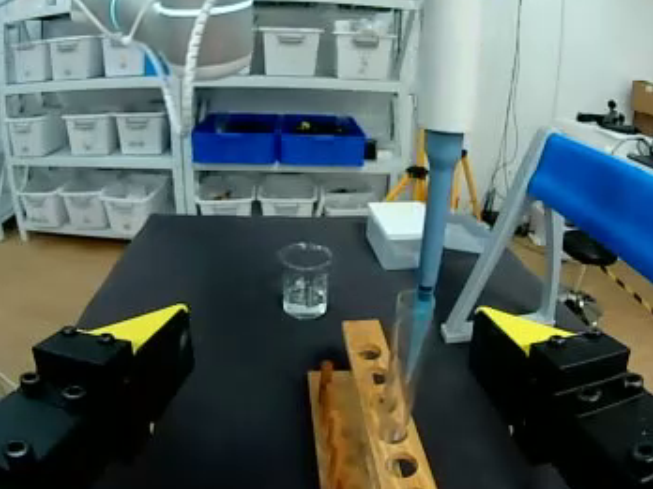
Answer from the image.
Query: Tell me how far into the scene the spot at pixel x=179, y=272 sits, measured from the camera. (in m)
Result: About 0.59 m
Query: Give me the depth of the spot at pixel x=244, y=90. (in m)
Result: About 2.24 m
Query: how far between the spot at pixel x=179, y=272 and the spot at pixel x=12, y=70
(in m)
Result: About 2.19 m
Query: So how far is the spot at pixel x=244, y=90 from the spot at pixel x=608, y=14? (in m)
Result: About 2.83 m
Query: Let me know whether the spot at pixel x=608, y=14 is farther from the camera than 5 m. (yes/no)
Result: No
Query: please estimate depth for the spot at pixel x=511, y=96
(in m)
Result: About 2.36 m
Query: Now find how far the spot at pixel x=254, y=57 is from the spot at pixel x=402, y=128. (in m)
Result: About 0.97 m
